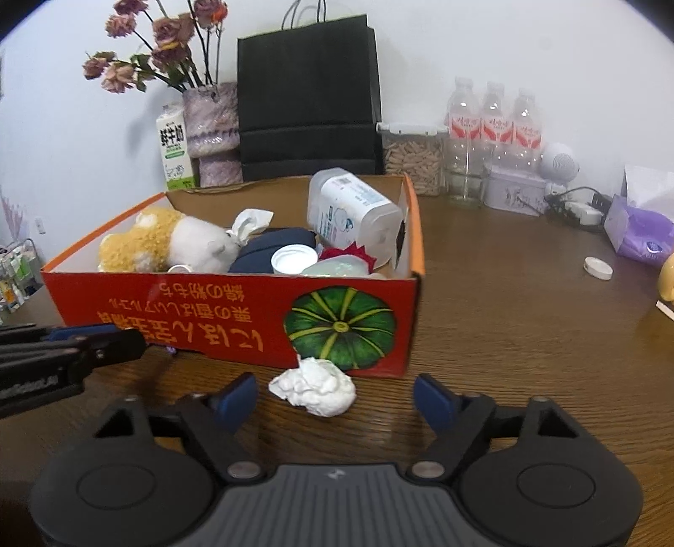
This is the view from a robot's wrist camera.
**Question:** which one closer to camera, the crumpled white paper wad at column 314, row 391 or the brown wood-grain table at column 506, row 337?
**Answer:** crumpled white paper wad

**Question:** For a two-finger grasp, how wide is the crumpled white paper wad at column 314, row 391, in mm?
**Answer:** 39

